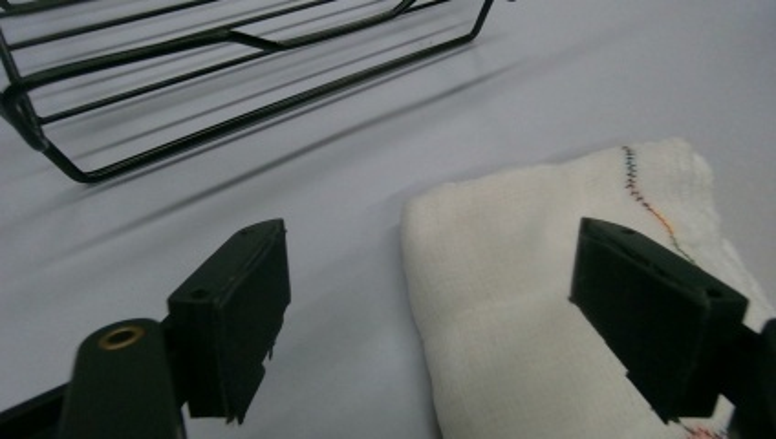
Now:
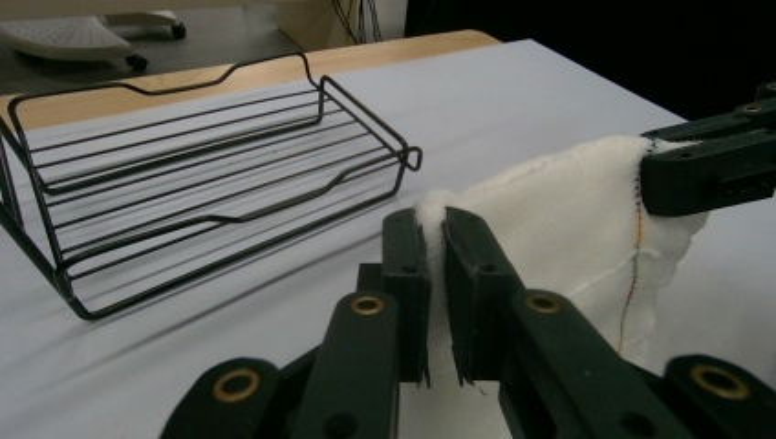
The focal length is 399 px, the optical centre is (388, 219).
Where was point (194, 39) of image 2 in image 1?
out of view
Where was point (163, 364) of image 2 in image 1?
[189, 243]
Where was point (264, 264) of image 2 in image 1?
[308, 121]
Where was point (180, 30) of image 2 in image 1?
out of view
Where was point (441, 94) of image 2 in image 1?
out of view
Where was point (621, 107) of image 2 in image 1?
out of view
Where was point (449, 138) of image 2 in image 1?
out of view
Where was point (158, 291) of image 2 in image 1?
[173, 149]
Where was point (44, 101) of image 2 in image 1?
out of view
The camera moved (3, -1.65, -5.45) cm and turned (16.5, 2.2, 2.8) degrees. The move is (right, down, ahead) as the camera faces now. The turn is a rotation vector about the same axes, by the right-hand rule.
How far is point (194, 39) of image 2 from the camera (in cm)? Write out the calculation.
Match in image 1: out of view, so can't triangulate
Depth by eye: about 175.5 cm
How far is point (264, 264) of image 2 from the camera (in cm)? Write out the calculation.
Match in image 1: (308, 121)
Lens distortion: small
Without the rotation = (308, 121) rotated by (-16.5, -2.2, -2.8) degrees = (292, 242)
Shift in x = 292 - 264 = 28 px
Pixels from centre = 292 - 388 = -96 px
Depth = (focal length * move right - pixels from centre * move ahead) / shift = (399 * 3 - (-96) * (-5.45)) / 28 = (1197 - 523.2) / 28 = 673.8 / 28 = 24.1 cm
